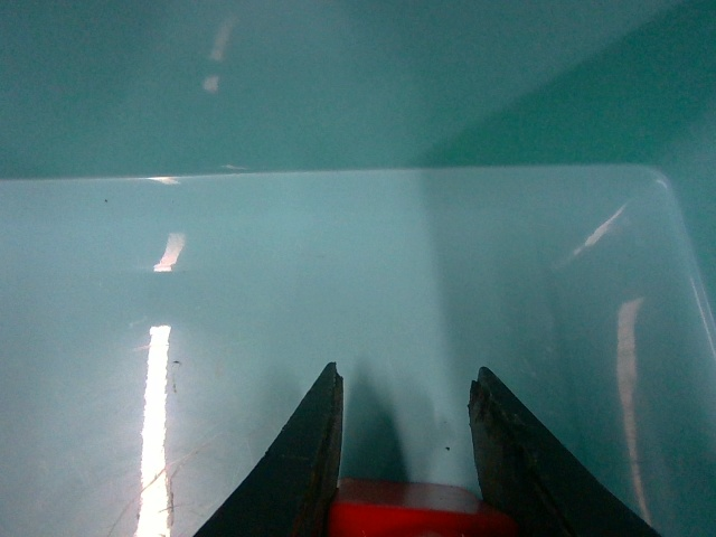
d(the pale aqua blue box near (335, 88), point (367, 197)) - 3.5 centimeters.
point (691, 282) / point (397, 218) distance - 8.7 centimeters.
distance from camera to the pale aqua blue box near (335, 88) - 10.7 centimeters.
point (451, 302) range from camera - 12.4 centimeters.
